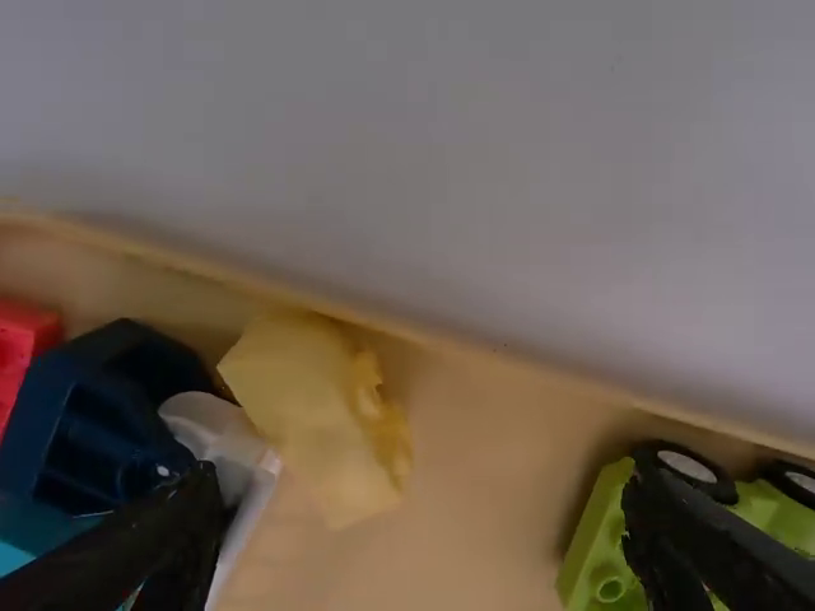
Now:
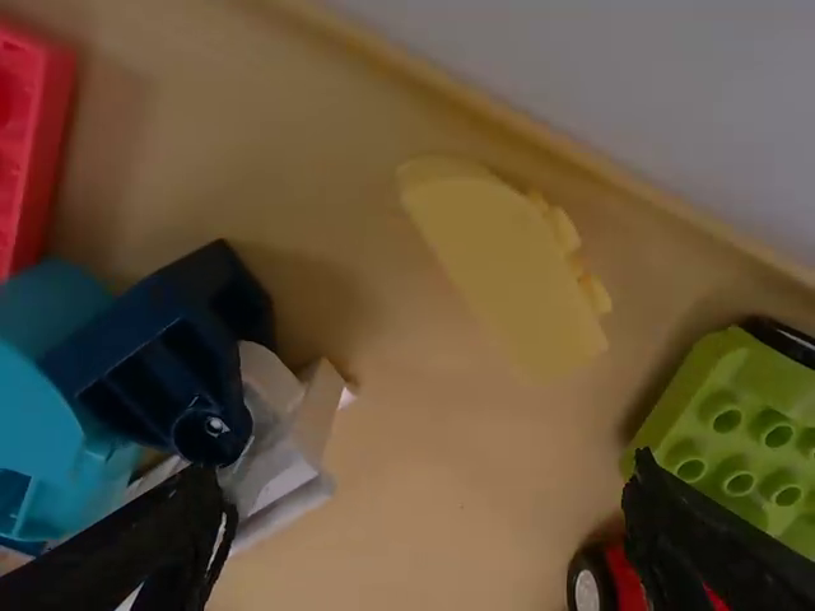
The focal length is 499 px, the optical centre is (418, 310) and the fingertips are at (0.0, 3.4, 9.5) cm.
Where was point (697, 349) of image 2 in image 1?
[601, 477]
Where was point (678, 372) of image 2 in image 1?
[590, 497]
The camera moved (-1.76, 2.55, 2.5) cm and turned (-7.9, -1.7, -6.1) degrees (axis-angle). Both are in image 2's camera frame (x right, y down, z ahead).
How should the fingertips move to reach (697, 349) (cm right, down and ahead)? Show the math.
In image 1: (601, 477)
Lens distortion: small
Corrected for the turn = (601, 477) rotated by (7.9, 1.7, 6.1) degrees = (596, 423)
Disparity in x = 596 - 697 = -101 px
Pixels from centre = 596 - 418 = 178 px
Depth = (focal length · move right - pixels from centre · move ahead) / disparity = (499 · (-1.76) - 178 · 2.5) / (-101) = (-878.24 - 445) / (-101) = -1323.24 / (-101) = 13.1 cm
Right of the camera = (x - centre x) · depth / focal length = (697 - 418) · 13.1 / 499 = 7.3 cm
Down from the camera = (y - centre y) · depth / focal length = (349 - 310) · 13.1 / 499 = 1.0 cm
From the fingertips = (right, down, depth) - fingertips = (7.3, 1.0, 13.1) - (0.0, 3.4, 9.5) = (7.3, -2.4, 3.6) cm
Between the fingers? no
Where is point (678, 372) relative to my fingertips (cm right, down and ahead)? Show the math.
In image 1: (590, 497)
Lens distortion: small
Corrected for the turn = (590, 497) rotated by (7.9, 1.7, 6.1) degrees = (582, 441)
Disparity in x = 582 - 678 = -96 px
Pixels from centre = 582 - 418 = 164 px
Depth = (focal length · move right - pixels from centre · move ahead) / disparity = (499 · (-1.76) - 164 · 2.5) / (-96) = (-878.24 - 410) / (-96) = -1288.24 / (-96) = 13.4 cm
Right of the camera = (x - centre x) · depth / focal length = (678 - 418) · 13.4 / 499 = 7.0 cm
Down from the camera = (y - centre y) · depth / focal length = (372 - 310) · 13.4 / 499 = 1.7 cm
From the fingertips = (right, down, depth) - fingertips = (7.0, 1.7, 13.4) - (0.0, 3.4, 9.5) = (7.0, -1.7, 3.9) cm
Between the fingers? no
